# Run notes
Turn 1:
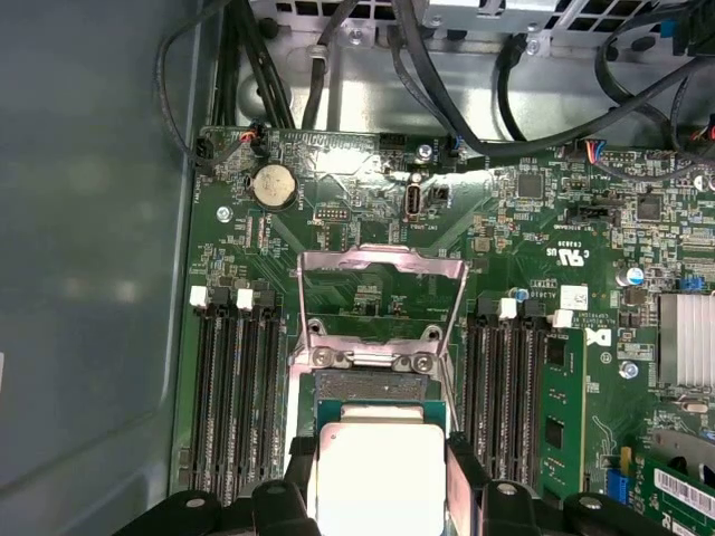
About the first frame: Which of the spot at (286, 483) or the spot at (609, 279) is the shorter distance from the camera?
the spot at (286, 483)
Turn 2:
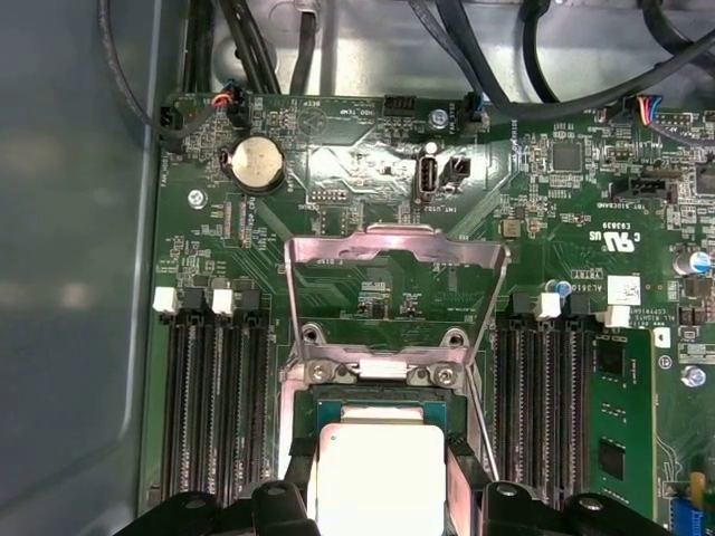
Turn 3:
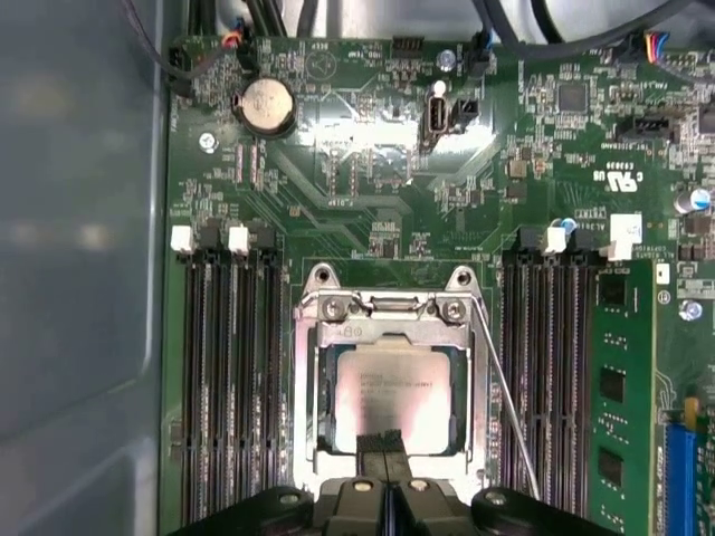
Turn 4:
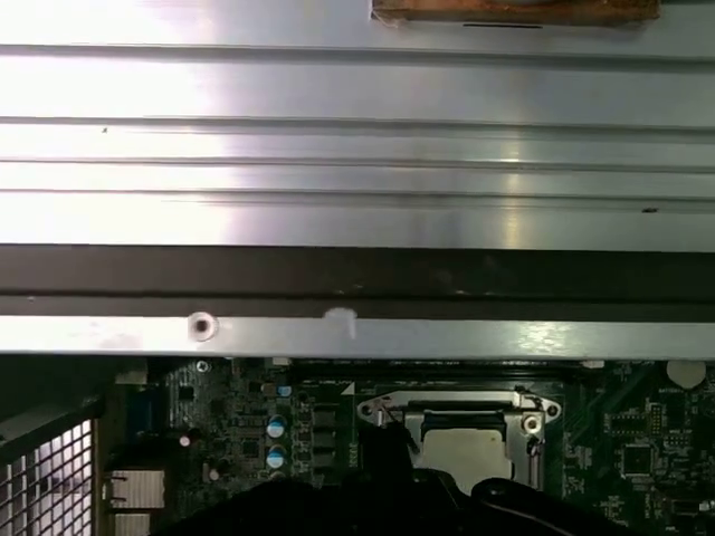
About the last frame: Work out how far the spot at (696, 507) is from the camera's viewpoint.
22.5 cm
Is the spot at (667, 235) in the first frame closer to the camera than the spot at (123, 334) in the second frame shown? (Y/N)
N
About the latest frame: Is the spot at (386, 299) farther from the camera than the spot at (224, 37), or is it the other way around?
the spot at (224, 37)
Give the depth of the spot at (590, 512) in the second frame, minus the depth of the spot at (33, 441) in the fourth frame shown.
-4.7 cm
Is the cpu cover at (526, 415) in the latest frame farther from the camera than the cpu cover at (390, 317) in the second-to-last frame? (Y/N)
Y
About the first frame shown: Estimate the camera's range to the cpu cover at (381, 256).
15.5 cm
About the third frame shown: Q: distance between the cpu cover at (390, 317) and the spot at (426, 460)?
5.6 cm
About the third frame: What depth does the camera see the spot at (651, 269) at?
14.5 cm
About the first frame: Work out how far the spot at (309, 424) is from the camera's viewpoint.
20.3 cm
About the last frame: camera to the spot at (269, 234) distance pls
25.3 cm
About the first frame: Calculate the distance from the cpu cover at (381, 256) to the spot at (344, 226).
6.1 cm
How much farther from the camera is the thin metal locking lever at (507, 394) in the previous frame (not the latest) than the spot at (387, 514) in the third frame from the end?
3.0 cm
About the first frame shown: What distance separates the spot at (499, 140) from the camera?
22.8 cm
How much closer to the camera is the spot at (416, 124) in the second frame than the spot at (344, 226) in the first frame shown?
3.5 cm
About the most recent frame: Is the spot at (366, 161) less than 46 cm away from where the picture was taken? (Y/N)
Y
